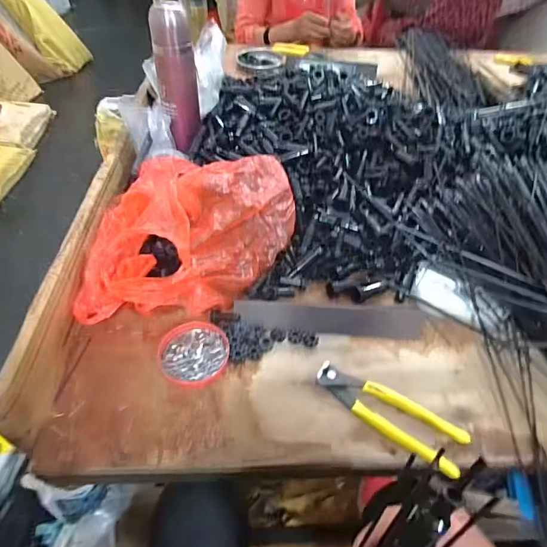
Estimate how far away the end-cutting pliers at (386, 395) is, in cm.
42.6
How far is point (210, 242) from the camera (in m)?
0.477
